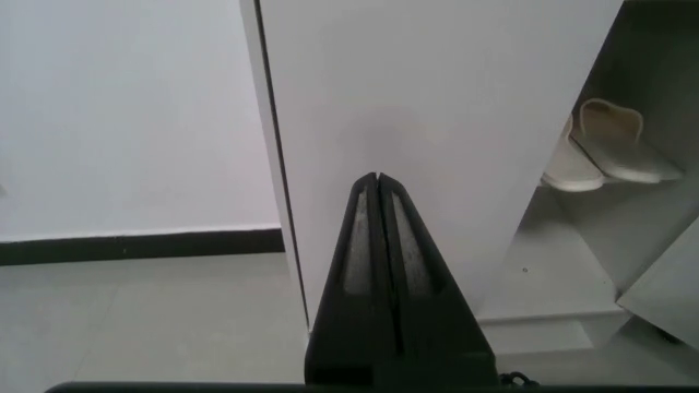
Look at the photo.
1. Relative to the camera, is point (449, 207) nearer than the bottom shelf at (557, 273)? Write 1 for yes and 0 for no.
1
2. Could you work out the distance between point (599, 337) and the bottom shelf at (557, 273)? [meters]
0.17
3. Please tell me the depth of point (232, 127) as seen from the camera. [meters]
0.67
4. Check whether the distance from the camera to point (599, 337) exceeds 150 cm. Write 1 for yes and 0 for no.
0
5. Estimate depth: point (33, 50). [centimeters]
56
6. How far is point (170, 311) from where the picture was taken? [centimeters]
78
